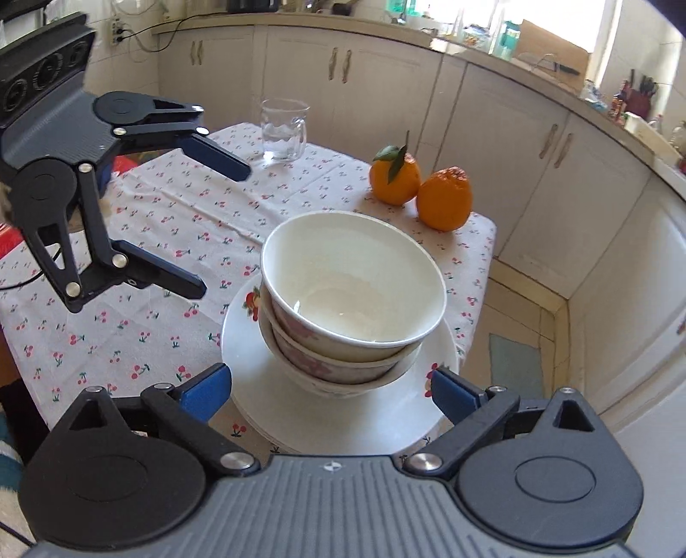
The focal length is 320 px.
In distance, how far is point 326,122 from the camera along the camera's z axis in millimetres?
1176

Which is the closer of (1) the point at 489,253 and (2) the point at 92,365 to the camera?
(2) the point at 92,365

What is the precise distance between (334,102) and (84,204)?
1.229 metres

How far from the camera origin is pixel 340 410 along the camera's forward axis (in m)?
0.218

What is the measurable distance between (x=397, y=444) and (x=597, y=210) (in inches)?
45.67

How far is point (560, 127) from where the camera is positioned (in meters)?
0.732

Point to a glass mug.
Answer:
[284, 129]

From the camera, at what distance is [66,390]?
196 millimetres

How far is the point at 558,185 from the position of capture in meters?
0.857

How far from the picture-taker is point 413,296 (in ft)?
0.663

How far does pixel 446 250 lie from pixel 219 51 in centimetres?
149.8

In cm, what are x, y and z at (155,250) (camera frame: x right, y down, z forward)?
(-20.3, -5.1, 32.3)

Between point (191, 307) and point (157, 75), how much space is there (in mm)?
1932

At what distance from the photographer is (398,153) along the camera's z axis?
39.4 centimetres

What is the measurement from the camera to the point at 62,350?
8.59 inches

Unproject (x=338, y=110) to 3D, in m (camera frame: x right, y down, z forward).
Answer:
(0.022, -0.730, 1.118)

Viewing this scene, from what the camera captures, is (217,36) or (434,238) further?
(217,36)

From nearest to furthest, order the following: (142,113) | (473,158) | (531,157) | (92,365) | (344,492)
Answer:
(344,492) < (142,113) < (92,365) < (531,157) < (473,158)
